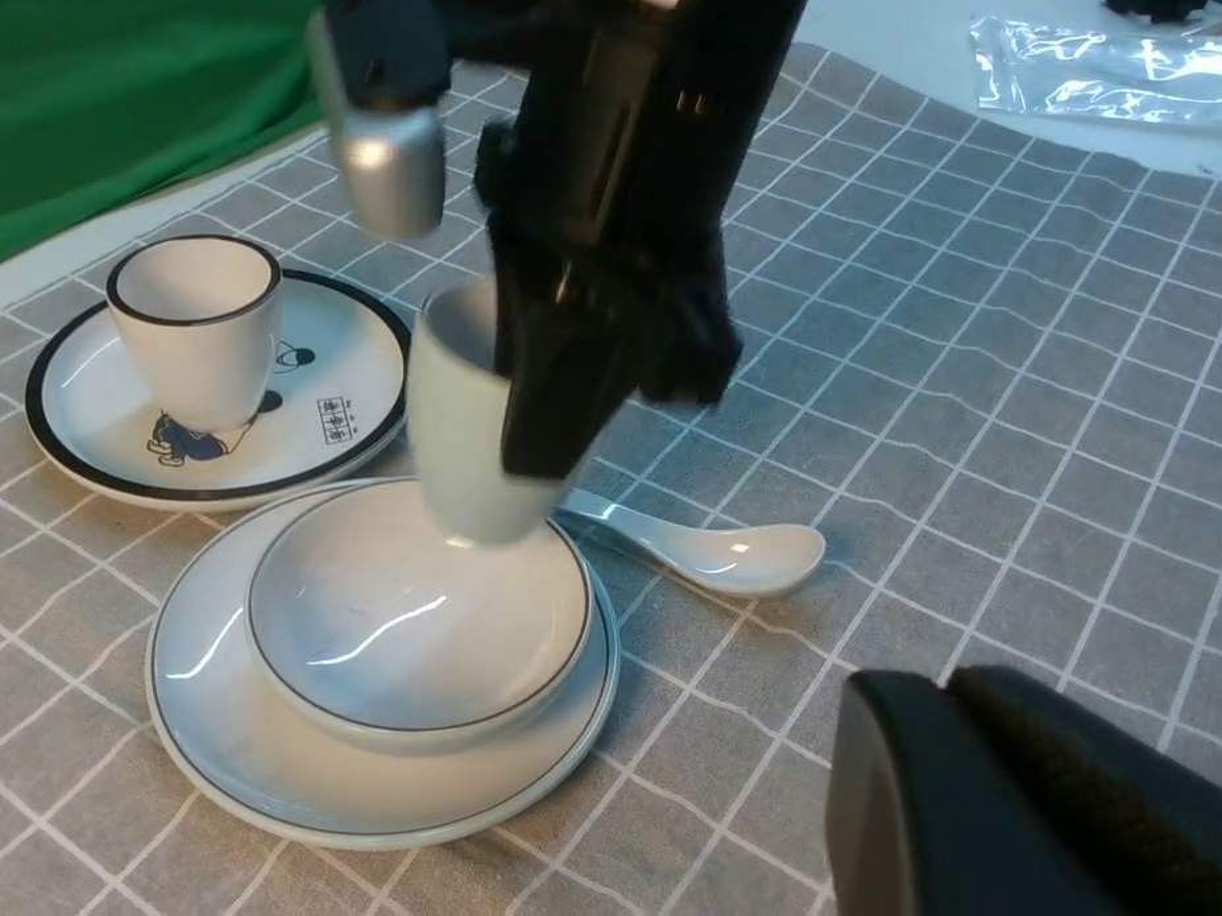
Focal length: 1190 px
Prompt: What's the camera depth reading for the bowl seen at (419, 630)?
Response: Close to 0.48 metres.

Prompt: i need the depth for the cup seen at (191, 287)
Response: I'd say 0.56 metres.

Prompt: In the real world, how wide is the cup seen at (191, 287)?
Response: Approximately 0.07 metres.

